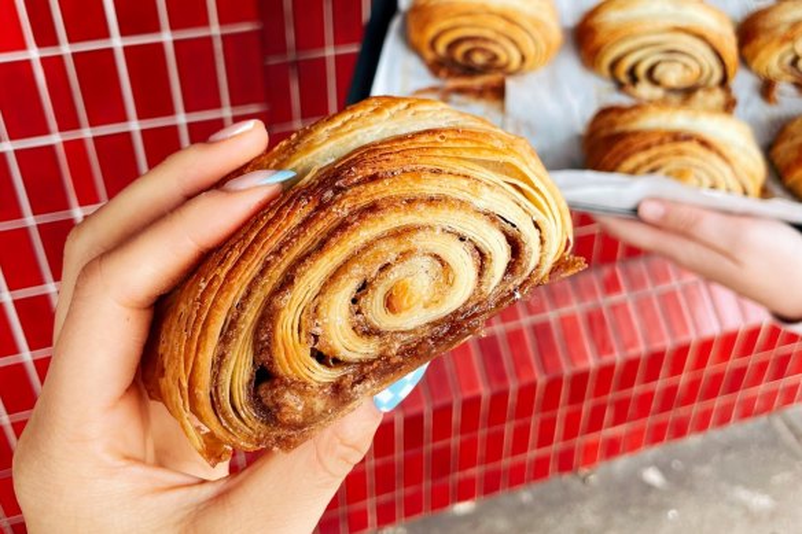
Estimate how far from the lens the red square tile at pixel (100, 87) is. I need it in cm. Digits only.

112.4

